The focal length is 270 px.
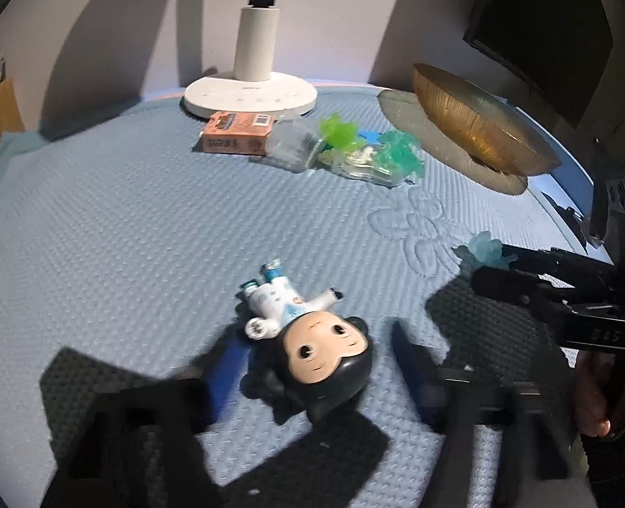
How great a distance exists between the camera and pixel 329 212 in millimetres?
177

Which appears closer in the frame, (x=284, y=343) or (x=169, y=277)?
(x=284, y=343)

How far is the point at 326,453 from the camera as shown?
93 millimetres

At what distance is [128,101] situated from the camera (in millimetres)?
247

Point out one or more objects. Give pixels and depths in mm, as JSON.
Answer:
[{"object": "doll", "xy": [316, 345], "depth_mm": 90}]

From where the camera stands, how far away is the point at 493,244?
0.161m

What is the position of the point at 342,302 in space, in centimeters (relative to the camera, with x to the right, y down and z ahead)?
(1.6, 2.6, 14.0)

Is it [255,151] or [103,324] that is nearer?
[103,324]

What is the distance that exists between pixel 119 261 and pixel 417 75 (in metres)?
0.365

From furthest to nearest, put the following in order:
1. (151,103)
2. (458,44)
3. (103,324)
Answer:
1. (458,44)
2. (151,103)
3. (103,324)

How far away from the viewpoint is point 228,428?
9.3 cm

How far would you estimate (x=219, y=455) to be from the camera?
85mm

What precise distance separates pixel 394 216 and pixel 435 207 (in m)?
0.049

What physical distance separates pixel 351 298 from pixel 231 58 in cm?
36.4

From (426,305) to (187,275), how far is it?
13.8 centimetres

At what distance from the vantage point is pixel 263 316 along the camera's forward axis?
0.110m

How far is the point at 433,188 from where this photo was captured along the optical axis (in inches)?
8.82

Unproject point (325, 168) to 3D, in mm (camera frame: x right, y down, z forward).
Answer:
(11, -70, 208)
